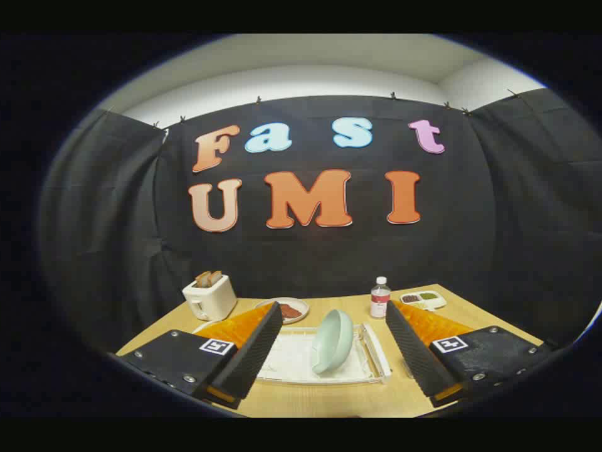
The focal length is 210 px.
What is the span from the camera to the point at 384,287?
0.543 meters

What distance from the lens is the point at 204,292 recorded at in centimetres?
55.6

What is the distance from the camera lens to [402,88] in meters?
0.782

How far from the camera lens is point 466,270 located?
2.368ft

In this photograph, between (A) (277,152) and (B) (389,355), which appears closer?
(B) (389,355)

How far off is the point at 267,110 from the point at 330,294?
101.3cm

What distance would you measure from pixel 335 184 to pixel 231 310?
27.30 inches

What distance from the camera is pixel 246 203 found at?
858mm

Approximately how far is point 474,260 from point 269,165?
107.9 centimetres

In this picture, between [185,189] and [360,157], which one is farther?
[185,189]

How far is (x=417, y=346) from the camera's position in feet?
0.231

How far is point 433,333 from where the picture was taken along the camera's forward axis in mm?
77

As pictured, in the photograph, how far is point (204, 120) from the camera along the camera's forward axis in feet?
2.891

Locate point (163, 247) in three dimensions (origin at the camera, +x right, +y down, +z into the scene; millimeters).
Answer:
(-723, 114, 897)

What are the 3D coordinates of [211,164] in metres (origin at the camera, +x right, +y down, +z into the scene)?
(-0.432, -0.333, 0.876)

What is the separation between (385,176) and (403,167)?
100 millimetres

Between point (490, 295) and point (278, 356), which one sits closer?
point (278, 356)
